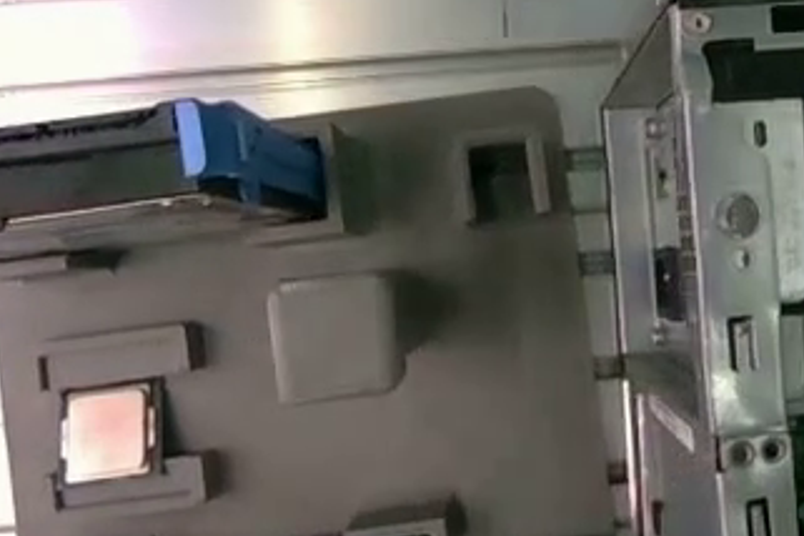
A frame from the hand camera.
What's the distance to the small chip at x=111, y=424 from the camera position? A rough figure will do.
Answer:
Approx. 36 centimeters.
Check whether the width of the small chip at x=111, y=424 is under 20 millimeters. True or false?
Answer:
False.
